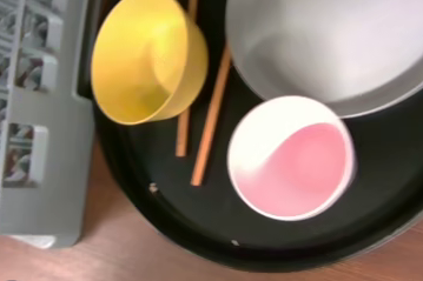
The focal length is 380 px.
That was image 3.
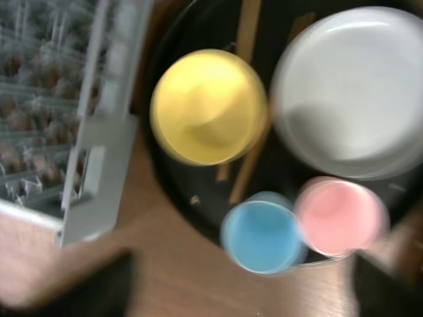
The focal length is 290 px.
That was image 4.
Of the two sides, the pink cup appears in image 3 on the right.
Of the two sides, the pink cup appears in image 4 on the right.
